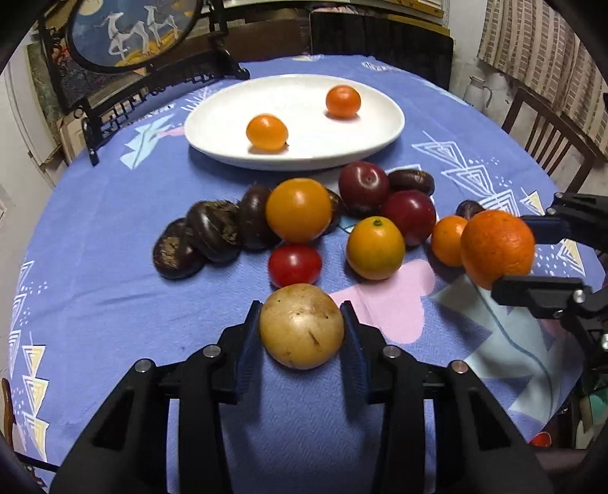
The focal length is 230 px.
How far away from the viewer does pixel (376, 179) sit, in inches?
Its depth is about 5.9 in.
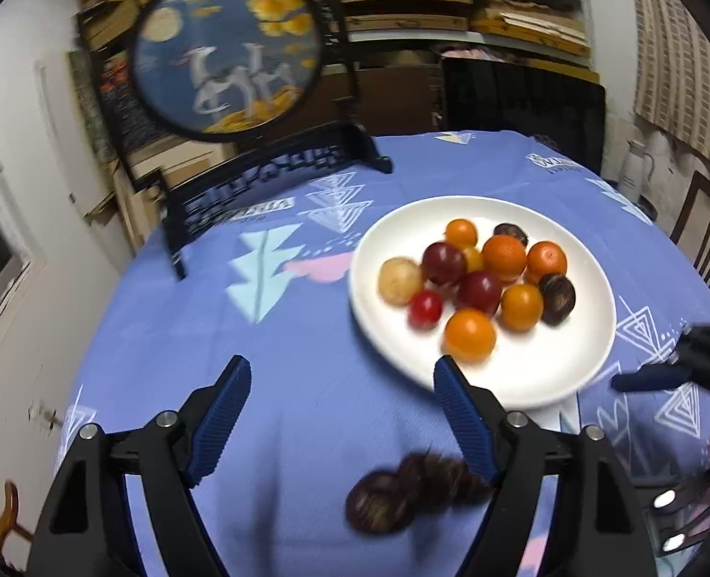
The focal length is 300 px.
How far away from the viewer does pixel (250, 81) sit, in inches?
Its depth is about 12.8 in.
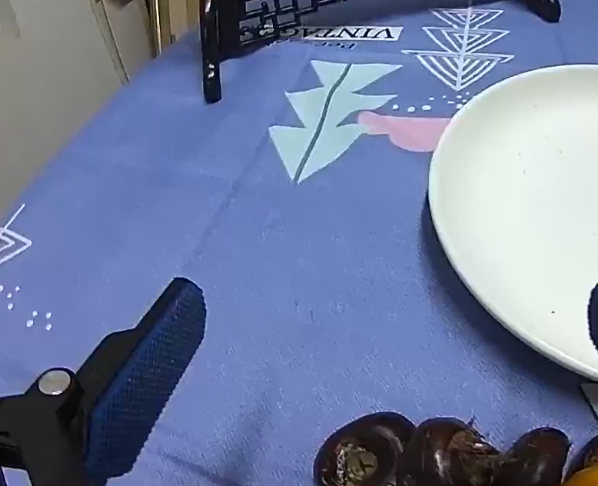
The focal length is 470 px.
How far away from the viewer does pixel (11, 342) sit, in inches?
Its depth is about 10.2 in.
